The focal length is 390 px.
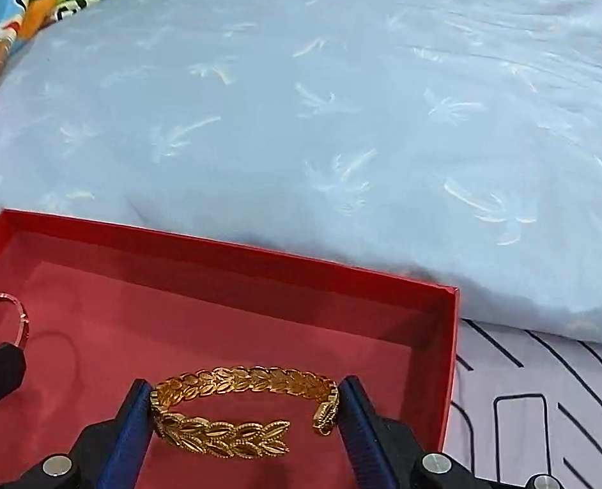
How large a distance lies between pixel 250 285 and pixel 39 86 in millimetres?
325

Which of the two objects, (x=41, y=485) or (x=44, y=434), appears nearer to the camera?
(x=41, y=485)

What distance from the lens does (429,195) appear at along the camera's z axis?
184 millimetres

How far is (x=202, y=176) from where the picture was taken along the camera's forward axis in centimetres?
20.1

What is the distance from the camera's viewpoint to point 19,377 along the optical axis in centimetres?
11.0

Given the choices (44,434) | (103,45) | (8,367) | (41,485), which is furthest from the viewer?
(103,45)

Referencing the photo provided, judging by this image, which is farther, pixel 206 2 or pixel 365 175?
pixel 206 2

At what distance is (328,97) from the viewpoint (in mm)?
241

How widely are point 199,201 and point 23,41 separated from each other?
0.521 m

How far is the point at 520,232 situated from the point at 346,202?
0.085m

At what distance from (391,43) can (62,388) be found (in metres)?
0.337

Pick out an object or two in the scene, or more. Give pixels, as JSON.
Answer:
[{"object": "gold cuff", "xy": [224, 425]}]

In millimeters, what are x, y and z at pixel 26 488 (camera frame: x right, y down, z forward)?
(-52, 46, 52)

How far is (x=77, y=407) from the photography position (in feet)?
0.505

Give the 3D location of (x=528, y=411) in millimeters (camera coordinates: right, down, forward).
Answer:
(105, 69, 144)

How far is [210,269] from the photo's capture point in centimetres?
17.8

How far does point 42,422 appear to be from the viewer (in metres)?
0.148

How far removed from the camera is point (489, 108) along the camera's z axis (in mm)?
234
